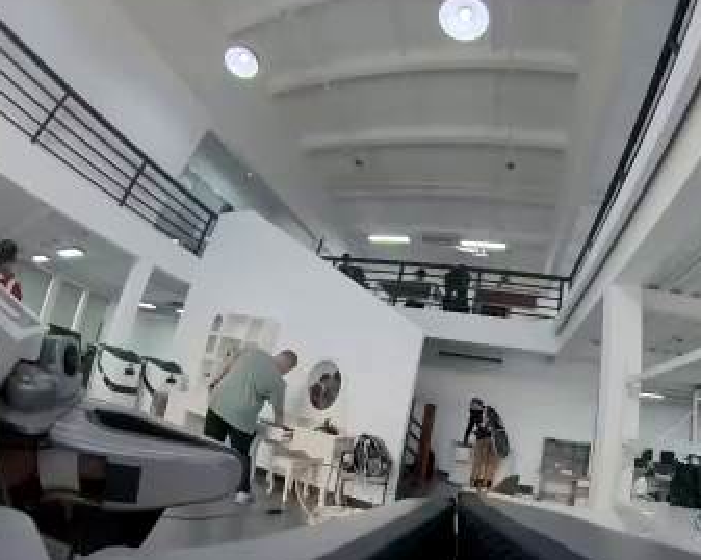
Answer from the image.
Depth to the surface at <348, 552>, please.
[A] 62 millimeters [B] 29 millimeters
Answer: A
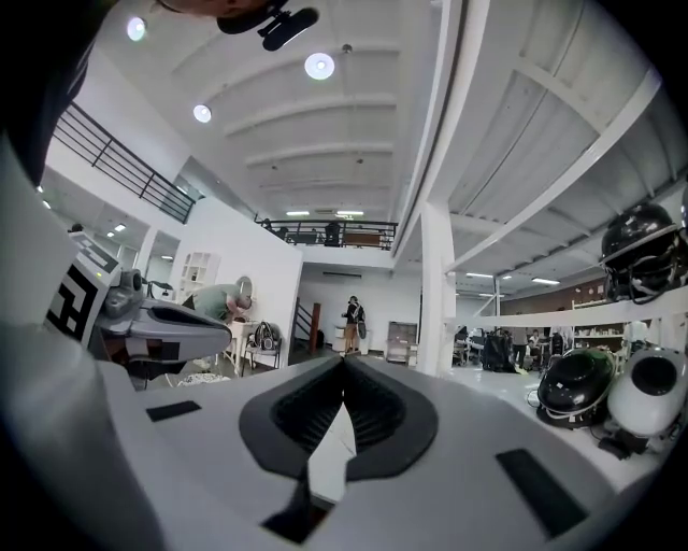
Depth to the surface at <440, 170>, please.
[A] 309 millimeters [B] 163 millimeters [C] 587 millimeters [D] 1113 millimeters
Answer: D
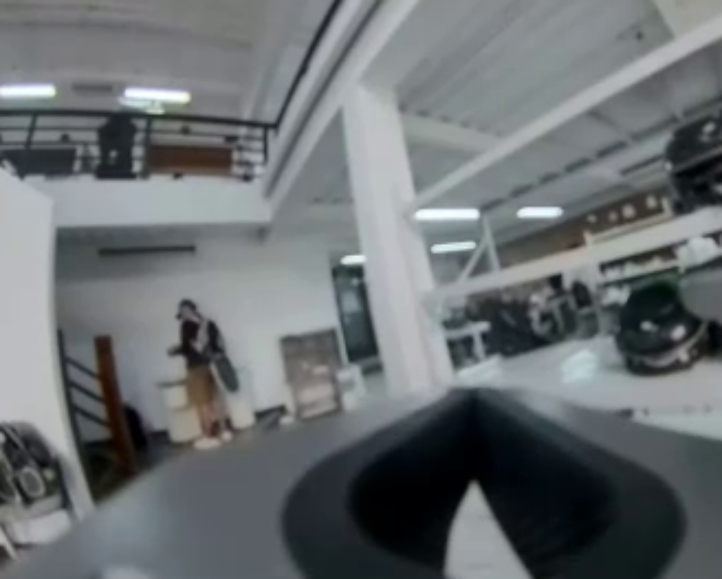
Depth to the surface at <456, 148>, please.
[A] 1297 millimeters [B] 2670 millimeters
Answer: B
